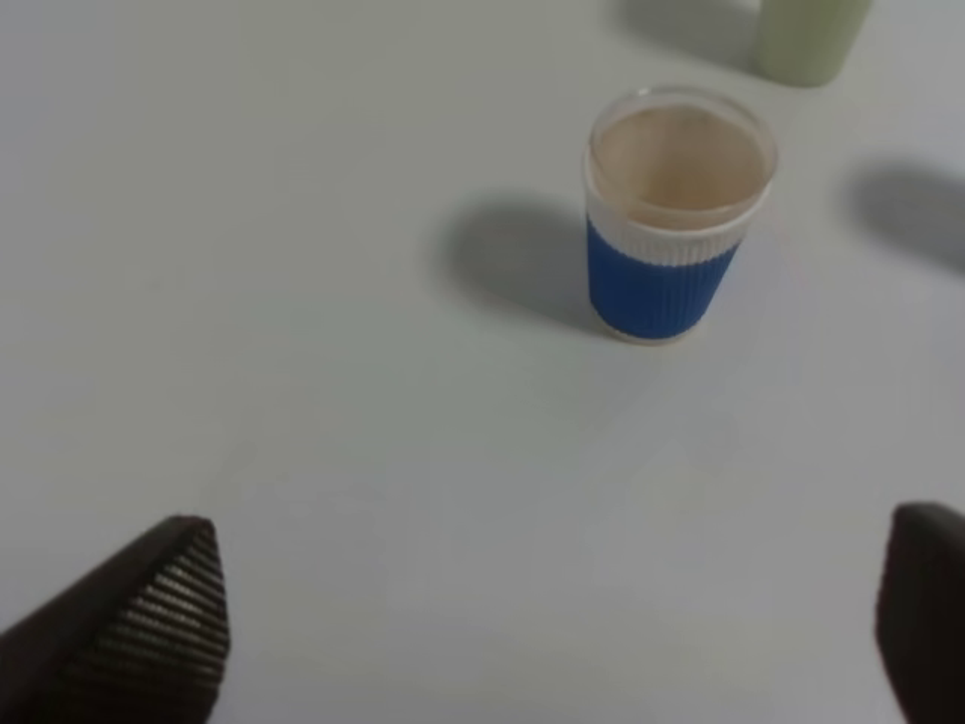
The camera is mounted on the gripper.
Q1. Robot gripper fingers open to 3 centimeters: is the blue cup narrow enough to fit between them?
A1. no

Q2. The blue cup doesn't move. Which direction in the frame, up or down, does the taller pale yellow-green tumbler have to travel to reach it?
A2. down

